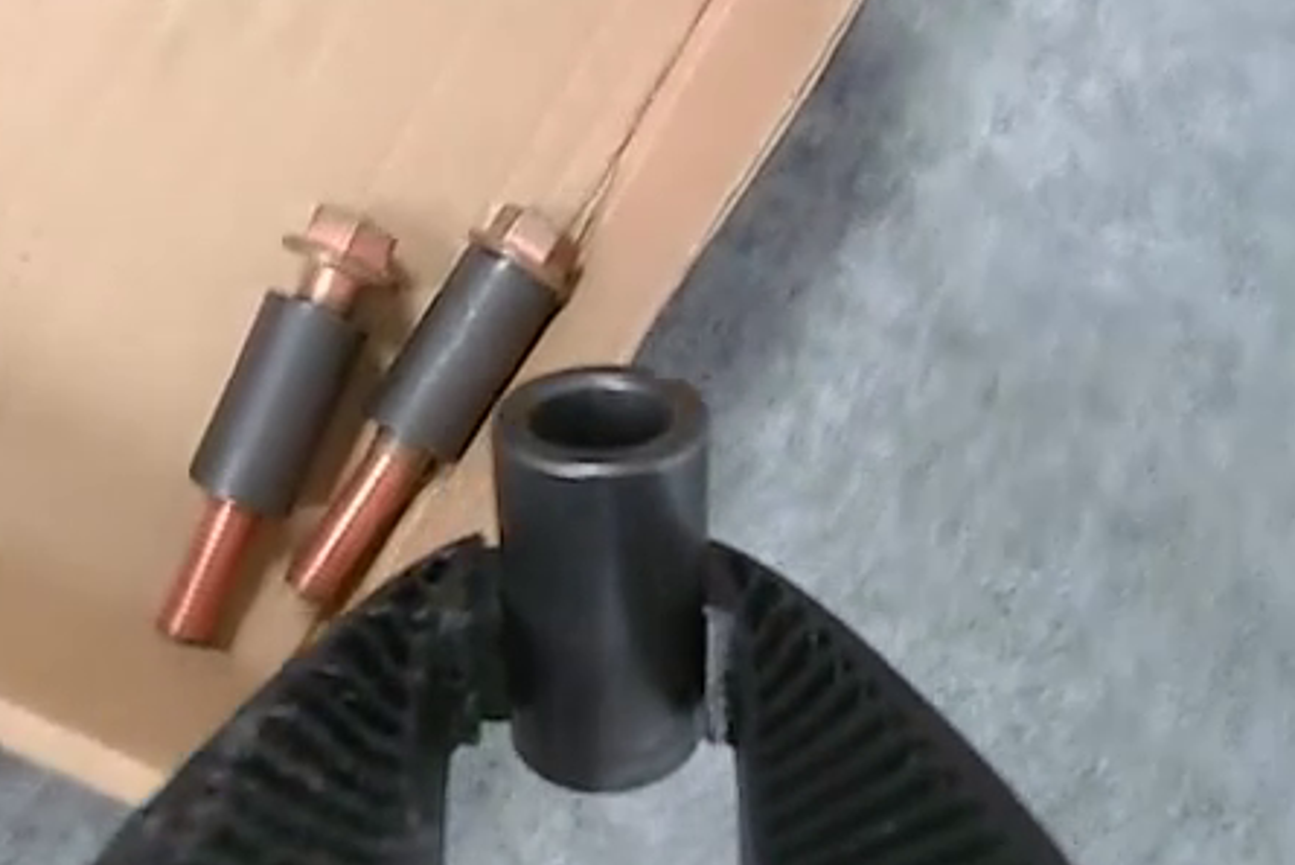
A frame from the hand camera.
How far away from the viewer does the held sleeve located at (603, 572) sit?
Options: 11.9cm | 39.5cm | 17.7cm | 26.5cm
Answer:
11.9cm
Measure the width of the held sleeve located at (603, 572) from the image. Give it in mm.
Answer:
20mm
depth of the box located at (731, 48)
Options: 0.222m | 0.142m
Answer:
0.222m
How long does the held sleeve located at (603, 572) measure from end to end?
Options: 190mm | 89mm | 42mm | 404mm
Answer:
42mm
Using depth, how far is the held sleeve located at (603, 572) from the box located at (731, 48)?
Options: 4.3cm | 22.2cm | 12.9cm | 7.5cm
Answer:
12.9cm
